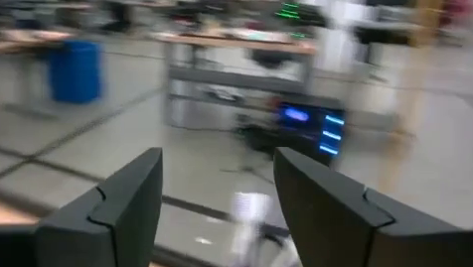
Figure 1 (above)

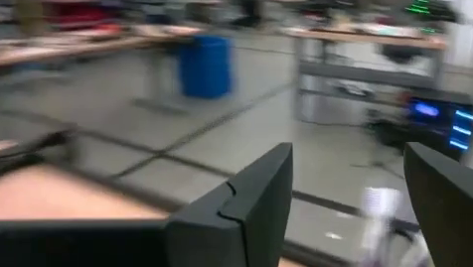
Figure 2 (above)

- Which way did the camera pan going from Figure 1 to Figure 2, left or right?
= left
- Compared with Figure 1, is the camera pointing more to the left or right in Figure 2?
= left
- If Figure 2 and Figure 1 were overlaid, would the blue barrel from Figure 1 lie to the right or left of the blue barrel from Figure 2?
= left
